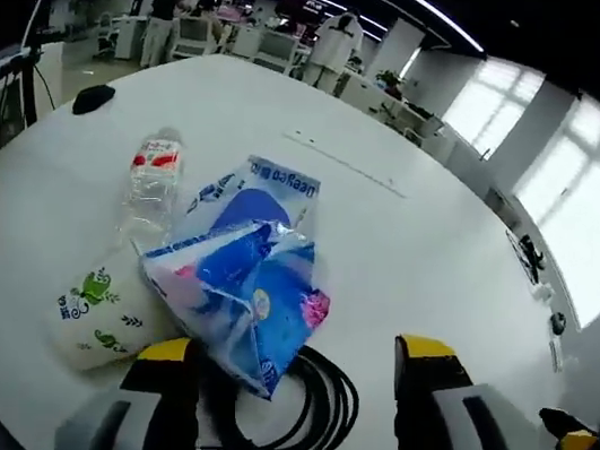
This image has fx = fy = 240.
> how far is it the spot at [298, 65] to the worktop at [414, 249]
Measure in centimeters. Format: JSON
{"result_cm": 272.9}
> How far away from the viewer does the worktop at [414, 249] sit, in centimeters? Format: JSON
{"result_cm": 36.7}
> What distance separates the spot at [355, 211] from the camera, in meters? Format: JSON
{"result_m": 0.361}
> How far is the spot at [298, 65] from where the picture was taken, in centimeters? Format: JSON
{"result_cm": 231.7}
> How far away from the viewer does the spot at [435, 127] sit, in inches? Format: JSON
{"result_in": 103.8}
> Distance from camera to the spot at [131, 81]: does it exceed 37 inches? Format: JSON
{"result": false}
